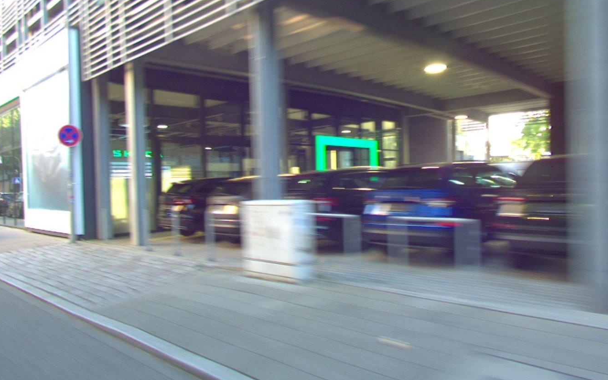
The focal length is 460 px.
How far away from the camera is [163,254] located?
9835mm

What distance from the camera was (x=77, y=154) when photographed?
13257 millimetres

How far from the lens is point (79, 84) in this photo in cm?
1331

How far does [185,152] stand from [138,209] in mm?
36667

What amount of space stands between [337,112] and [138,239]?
11.5 m

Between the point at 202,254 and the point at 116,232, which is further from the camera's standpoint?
the point at 116,232

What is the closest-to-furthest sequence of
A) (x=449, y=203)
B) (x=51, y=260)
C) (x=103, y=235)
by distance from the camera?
(x=449, y=203) < (x=51, y=260) < (x=103, y=235)

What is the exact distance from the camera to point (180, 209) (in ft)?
39.2

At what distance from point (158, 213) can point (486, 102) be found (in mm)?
15327

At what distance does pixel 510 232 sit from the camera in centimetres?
590

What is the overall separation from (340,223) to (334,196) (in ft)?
1.73

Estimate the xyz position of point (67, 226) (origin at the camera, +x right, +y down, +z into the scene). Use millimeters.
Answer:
(-6678, 1011, 13578)

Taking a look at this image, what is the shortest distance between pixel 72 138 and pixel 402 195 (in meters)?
9.93

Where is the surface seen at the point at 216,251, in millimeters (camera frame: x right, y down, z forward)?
(-1895, 1305, 10197)

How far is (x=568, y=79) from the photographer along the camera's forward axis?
58.0ft

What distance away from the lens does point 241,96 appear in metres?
17.1

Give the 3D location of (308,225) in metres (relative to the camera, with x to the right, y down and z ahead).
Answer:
(0.07, 0.48, 6.34)

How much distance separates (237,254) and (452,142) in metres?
21.2

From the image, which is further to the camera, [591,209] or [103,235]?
[103,235]

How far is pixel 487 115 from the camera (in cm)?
2587

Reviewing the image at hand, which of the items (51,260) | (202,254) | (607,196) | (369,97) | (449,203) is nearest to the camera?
(607,196)

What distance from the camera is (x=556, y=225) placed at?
17.3 ft
